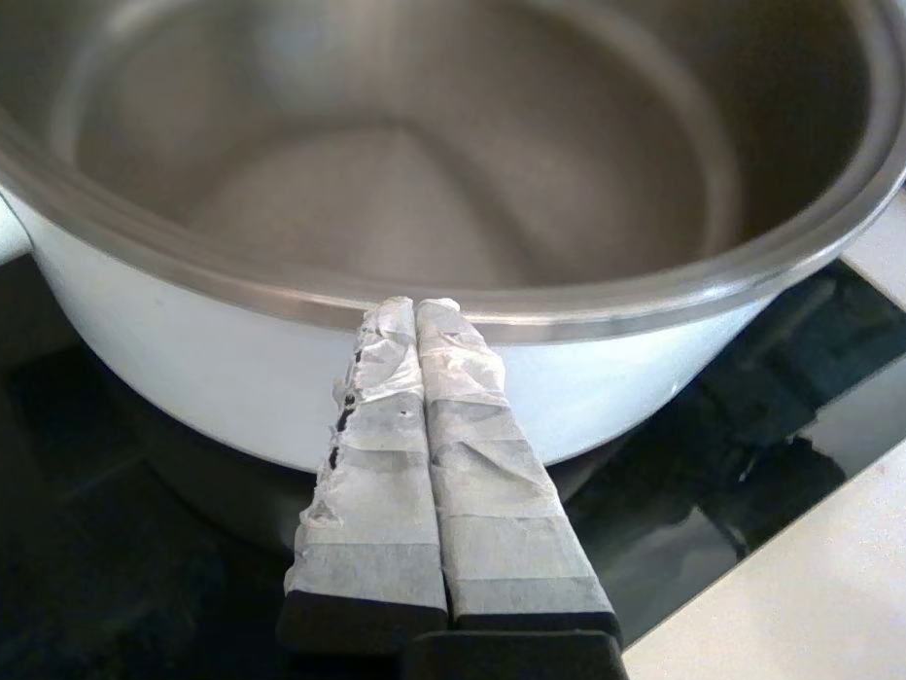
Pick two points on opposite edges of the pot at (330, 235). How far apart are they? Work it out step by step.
True size: about 22.1 cm
Edges: (4, 235), (853, 235)
Apparent size = 853 - 4 = 849 px
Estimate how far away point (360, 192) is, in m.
0.294
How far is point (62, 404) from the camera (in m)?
0.230
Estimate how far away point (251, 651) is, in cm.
19.7
